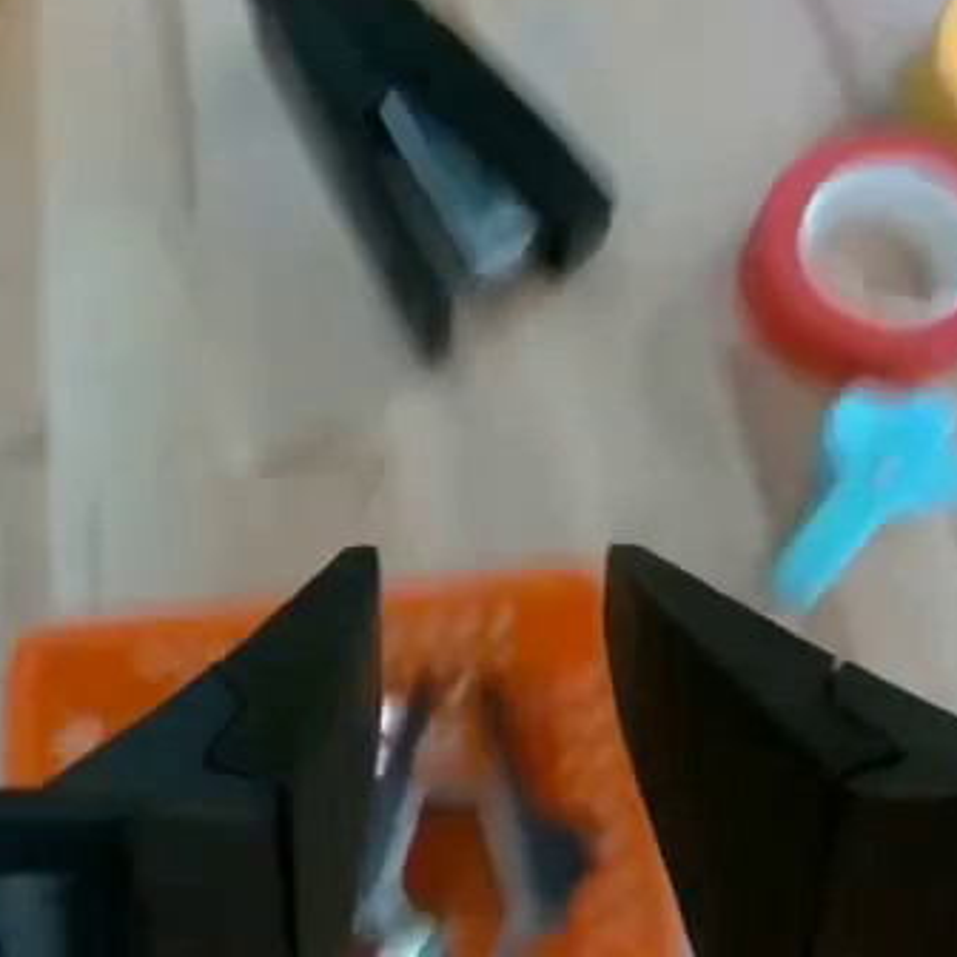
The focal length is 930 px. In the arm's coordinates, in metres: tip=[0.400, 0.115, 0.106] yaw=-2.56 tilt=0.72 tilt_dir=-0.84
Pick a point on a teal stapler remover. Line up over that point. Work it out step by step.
Teal stapler remover: at (881, 491)
Going straight down, the gripper lands at: (535, 679)
Offset right in the image ≈ 0.074 m
Offset up in the image ≈ 0.039 m
Image right, in the arm's axes = (cos(yaw), sin(yaw)) = (cos(-2.56), sin(-2.56)) = (-0.836, -0.549)
Image up, in the arm's axes = (-sin(yaw), cos(yaw)) = (0.549, -0.836)
Move = offset right × image right + offset up × image up = 0.074 × (-0.836, -0.549) + 0.039 × (0.549, -0.836) = (-0.040, -0.073) m
New position = tip + move = (0.400, 0.115) + (-0.040, -0.073) = (0.360, 0.042) m
Distance to move = √((-0.040)² + (-0.073)²) = 0.083 m
Lined up already (within 0.02 m)? 0.083 ≥ 0.02, so no
